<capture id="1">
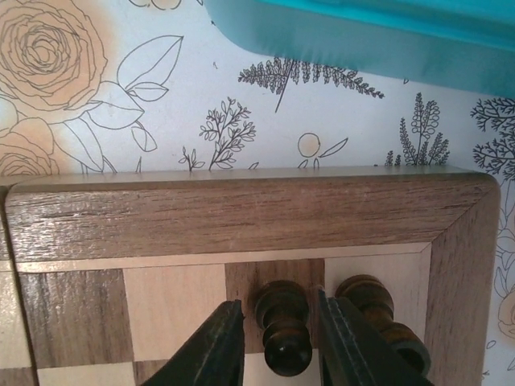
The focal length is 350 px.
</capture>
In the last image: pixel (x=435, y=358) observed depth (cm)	11
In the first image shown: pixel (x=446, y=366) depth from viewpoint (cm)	11
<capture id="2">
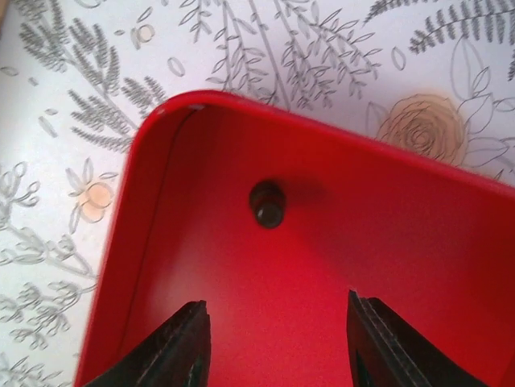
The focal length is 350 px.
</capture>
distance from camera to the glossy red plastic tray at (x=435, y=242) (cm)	15
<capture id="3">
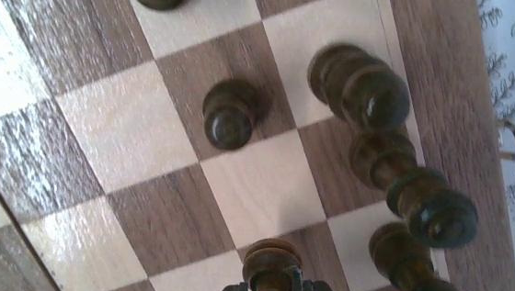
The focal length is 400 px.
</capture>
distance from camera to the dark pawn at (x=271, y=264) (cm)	10
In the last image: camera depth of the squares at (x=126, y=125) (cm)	11
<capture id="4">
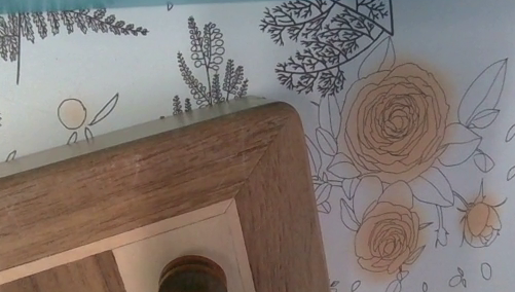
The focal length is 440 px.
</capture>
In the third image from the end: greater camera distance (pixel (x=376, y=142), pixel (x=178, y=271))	pixel (x=178, y=271)
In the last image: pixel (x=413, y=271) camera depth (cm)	17
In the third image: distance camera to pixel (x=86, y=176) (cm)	12
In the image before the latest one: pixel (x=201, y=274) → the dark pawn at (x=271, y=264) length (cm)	4
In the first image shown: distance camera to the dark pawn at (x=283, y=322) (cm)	9
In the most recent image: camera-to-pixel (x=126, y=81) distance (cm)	12
